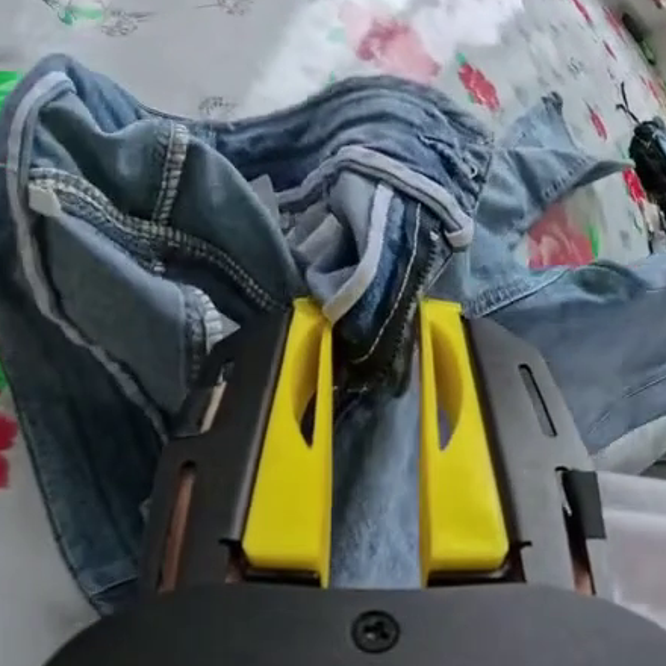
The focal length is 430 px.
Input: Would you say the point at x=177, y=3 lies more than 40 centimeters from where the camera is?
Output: No
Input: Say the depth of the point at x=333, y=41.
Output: 33.2 centimeters
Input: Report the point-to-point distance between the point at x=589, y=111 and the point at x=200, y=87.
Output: 76.3 centimeters
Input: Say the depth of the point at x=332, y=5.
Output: 34.2 centimeters
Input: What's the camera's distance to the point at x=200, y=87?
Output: 25.6 centimeters
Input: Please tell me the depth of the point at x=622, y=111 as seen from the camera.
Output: 82.0 centimeters
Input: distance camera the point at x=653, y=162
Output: 74.9 centimeters
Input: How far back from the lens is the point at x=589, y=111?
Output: 66.0 centimeters
